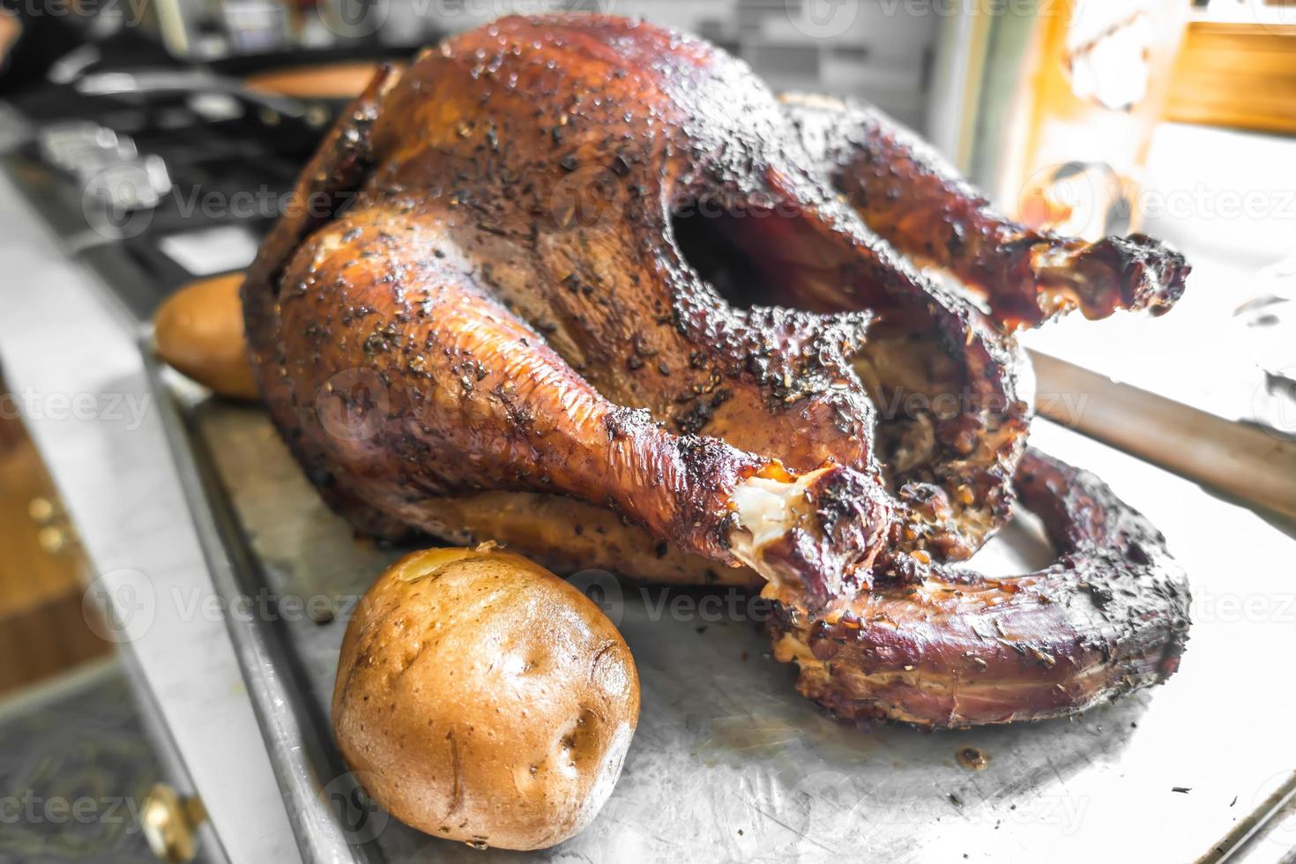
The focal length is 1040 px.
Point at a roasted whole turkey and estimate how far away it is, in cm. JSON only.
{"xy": [709, 366], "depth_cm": 34.5}
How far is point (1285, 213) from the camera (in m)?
0.47
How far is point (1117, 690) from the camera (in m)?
0.33
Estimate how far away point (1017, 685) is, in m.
0.32
